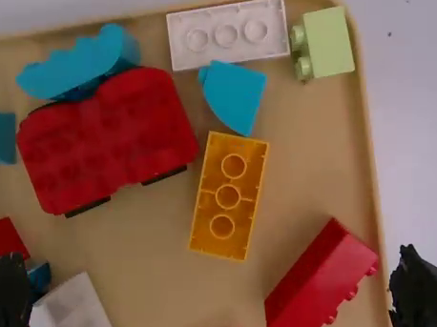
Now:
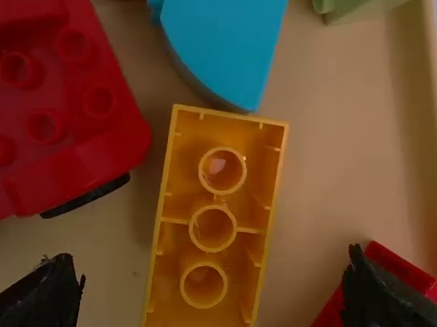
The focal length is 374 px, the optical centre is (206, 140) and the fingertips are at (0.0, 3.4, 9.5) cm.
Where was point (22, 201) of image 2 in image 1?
[133, 176]
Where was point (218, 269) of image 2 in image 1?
[230, 218]
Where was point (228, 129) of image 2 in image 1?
[237, 144]
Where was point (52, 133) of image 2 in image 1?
[149, 144]
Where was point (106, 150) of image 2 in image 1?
[174, 152]
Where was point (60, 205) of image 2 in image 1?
[151, 178]
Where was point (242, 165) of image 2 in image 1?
[244, 164]
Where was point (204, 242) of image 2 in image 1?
[223, 204]
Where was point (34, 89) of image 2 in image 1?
[142, 122]
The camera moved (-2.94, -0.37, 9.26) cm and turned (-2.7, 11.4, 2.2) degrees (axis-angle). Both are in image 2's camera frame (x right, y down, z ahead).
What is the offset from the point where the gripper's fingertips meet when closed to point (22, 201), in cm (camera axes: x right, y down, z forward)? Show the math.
Match in image 1: (133, 176)
Lens distortion: small
Without the rotation = (133, 176) rotated by (2.7, -11.4, -2.2) degrees = (53, 164)
Parallax in y = 164 - 201 = -37 px
Pixels from centre = 164 - 140 = 24 px
Depth = (focal length * move down - pixels from centre * move ahead) / parallax = (374 * (-0.37) - 24 * 9.26) / (-37) = (-138.38 - 222.24) / (-37) = -360.62 / (-37) = 9.7 cm
Right of the camera = (x - centre x) * depth / focal length = (22 - 206) * 9.7 / 374 = -4.8 cm
Down from the camera = (y - centre y) * depth / focal length = (201 - 140) * 9.7 / 374 = 1.6 cm
From the fingertips = (right, down, depth) - fingertips = (-4.8, 1.6, 9.7) - (0.0, 3.4, 9.5) = (-4.8, -1.8, 0.2) cm
Between the fingers? maybe
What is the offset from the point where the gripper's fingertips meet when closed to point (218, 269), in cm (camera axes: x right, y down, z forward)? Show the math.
Match in image 1: (230, 218)
Lens distortion: small
Without the rotation = (230, 218) rotated by (2.7, -11.4, -2.2) degrees = (158, 201)
Parallax in y = 201 - 269 = -68 px
Pixels from centre = 201 - 140 = 61 px
Depth = (focal length * move down - pixels from centre * move ahead) / parallax = (374 * (-0.37) - 61 * 9.26) / (-68) = (-138.38 - 564.86) / (-68) = -703.24 / (-68) = 10.3 cm
Right of the camera = (x - centre x) * depth / focal length = (218 - 206) * 10.3 / 374 = 0.3 cm
Down from the camera = (y - centre y) * depth / focal length = (269 - 140) * 10.3 / 374 = 3.6 cm
From the fingertips = (right, down, depth) - fingertips = (0.3, 3.6, 10.3) - (0.0, 3.4, 9.5) = (0.3, 0.2, 0.8) cm
Between the fingers? maybe
